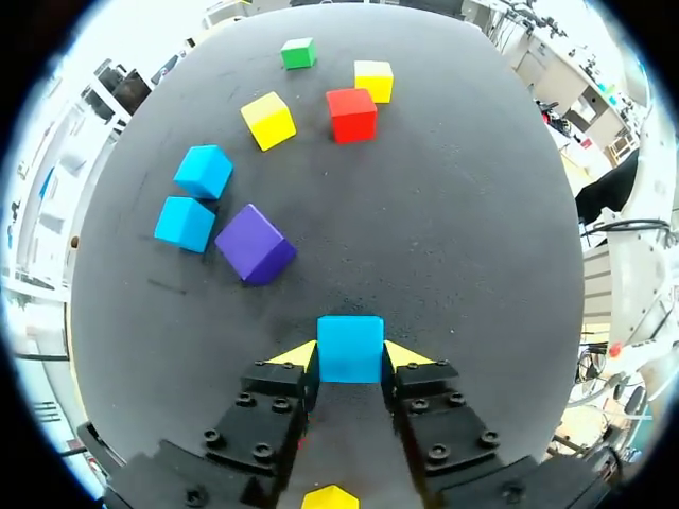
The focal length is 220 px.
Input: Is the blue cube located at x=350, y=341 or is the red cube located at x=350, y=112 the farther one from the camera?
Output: The red cube.
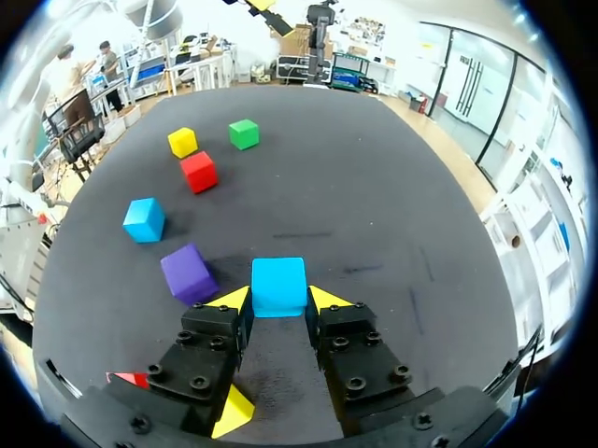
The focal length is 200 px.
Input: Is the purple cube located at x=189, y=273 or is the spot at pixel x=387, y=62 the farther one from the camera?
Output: The spot at pixel x=387, y=62.
